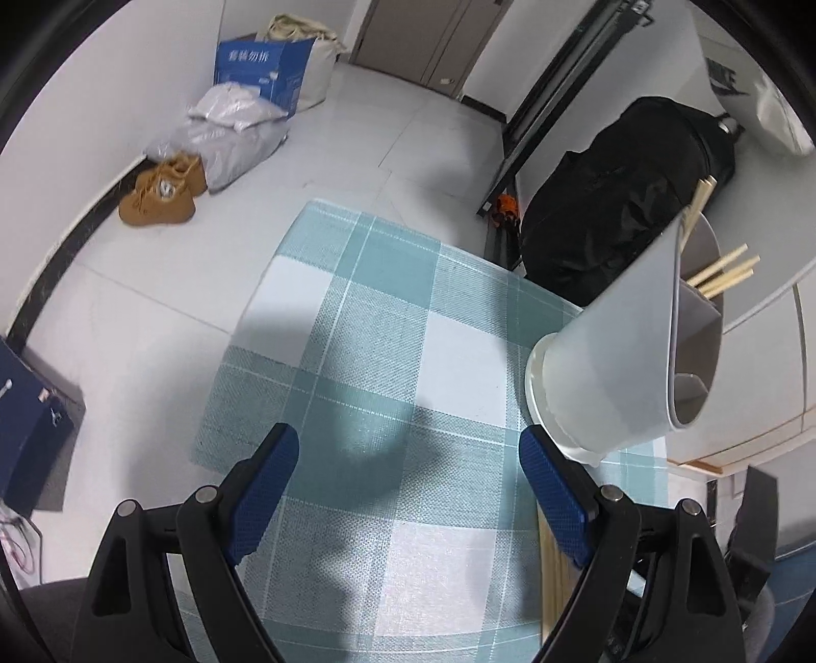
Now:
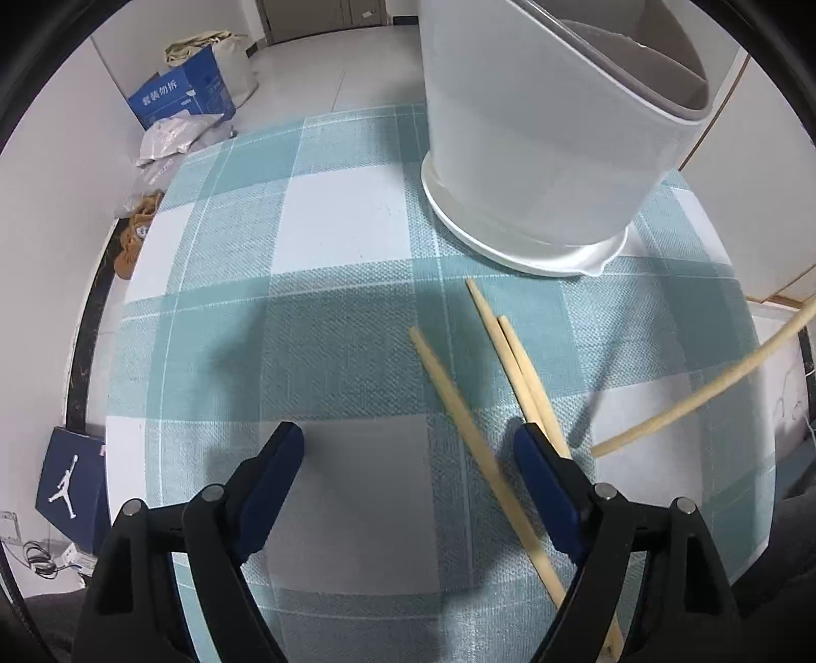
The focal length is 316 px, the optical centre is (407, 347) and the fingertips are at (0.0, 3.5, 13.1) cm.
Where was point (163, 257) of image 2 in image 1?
[296, 323]
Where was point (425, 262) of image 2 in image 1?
[512, 433]
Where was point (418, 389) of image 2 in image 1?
[496, 515]
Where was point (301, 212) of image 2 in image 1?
[438, 355]
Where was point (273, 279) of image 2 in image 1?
[415, 409]
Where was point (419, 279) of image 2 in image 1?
[507, 444]
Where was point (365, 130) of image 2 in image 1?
[486, 290]
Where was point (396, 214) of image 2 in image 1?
[500, 389]
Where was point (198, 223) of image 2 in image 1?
[338, 305]
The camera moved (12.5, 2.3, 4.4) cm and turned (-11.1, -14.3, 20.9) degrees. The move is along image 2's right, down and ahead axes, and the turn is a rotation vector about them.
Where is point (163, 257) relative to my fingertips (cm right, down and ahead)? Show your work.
Match in image 1: (296, 323)
Lens distortion: too large to triangulate
Estimated depth: about 15.1 cm
Right of the camera: about -15.6 cm
Down from the camera: about -5.8 cm
From the fingertips = (right, down, depth) - fingertips = (-15.6, -5.8, 15.1) - (0.0, 3.5, 13.1) = (-15.6, -9.3, 2.0) cm
Would the fingertips close on that exact spot? no
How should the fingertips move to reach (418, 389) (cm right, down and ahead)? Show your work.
Match in image 1: (496, 515)
Lens distortion: too large to triangulate
Estimated depth: about 12.4 cm
Right of the camera = (x - centre x) * depth / focal length = (418 - 407) * 12.4 / 316 = 0.4 cm
Down from the camera = (y - centre y) * depth / focal length = (389 - 347) * 12.4 / 316 = 1.6 cm
From the fingertips = (right, down, depth) - fingertips = (0.4, 1.6, 12.4) - (0.0, 3.5, 13.1) = (0.4, -1.9, -0.7) cm
Would the fingertips close on that exact spot? no
